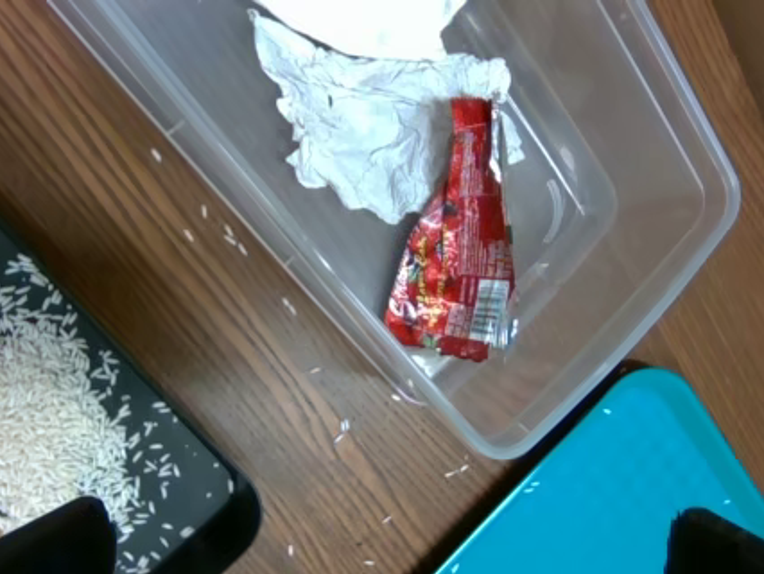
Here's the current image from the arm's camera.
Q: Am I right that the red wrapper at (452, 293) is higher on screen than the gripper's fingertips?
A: yes
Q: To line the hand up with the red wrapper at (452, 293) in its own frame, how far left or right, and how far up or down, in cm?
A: right by 3.3 centimeters, down by 5.1 centimeters
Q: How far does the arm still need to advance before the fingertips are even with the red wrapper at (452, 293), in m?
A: 0.219 meters
